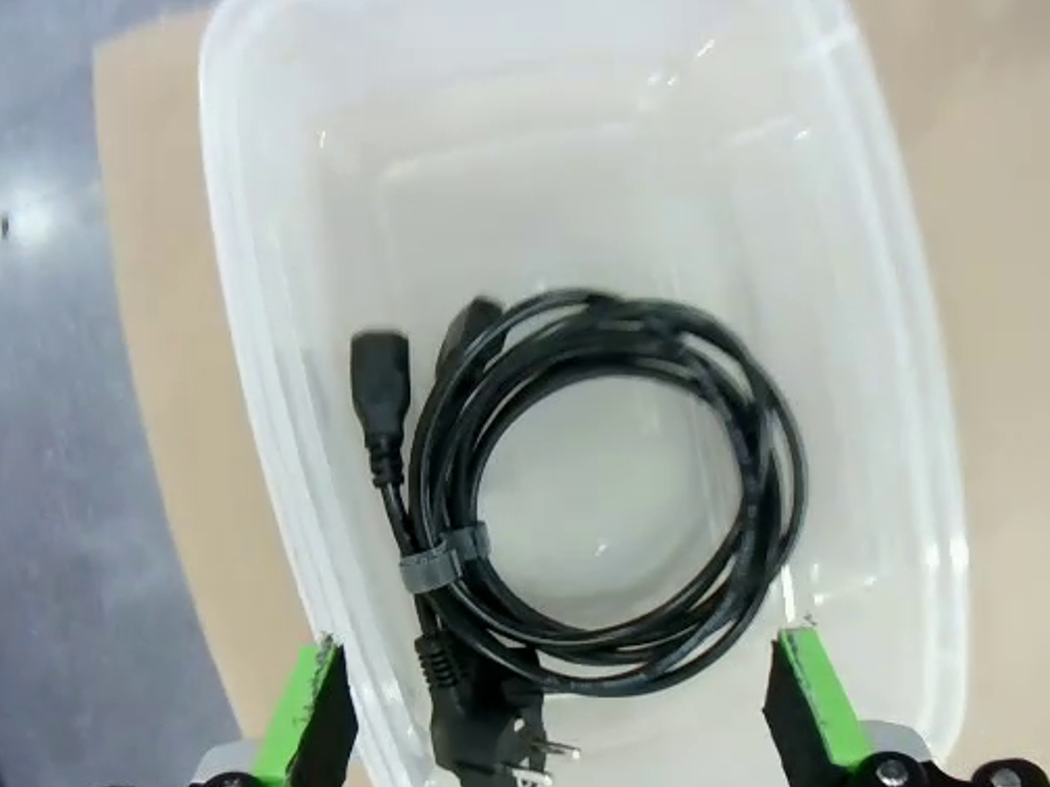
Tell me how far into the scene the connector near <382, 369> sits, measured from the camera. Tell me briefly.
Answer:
The distance from the camera to the connector near <382, 369> is 0.269m.
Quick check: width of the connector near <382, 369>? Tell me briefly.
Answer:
For the connector near <382, 369>, the width is 0.019m.
